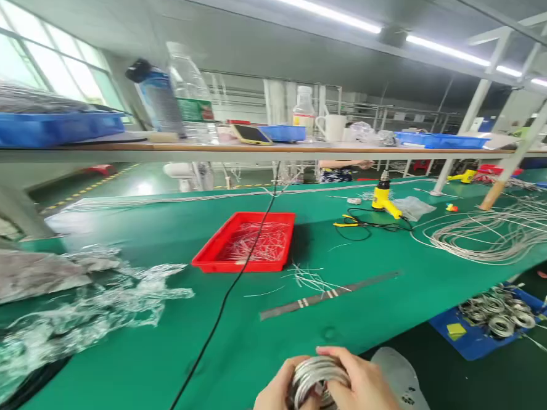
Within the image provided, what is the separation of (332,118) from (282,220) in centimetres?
57.0

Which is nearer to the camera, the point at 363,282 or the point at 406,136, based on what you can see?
the point at 363,282

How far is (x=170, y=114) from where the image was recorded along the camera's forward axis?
554 millimetres

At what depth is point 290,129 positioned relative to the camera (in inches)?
22.46

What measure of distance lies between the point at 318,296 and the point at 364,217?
0.554 meters

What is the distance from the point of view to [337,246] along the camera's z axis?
0.706 metres

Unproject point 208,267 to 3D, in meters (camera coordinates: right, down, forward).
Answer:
(-0.168, 0.227, 0.623)

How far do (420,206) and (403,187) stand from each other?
16.89 inches

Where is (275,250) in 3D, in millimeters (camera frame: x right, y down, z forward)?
(11, 209, 717)

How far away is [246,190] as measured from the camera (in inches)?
57.76

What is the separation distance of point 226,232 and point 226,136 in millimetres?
442

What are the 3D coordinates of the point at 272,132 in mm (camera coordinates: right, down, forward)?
(1, -279, 611)

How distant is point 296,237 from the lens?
32.15 inches

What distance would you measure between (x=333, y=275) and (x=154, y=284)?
1.536 feet

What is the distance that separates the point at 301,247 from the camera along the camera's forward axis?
735 millimetres

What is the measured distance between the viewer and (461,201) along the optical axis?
103.8 cm

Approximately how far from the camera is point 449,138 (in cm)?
63.2

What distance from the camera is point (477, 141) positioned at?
62.9cm

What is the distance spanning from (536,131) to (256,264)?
1385 millimetres
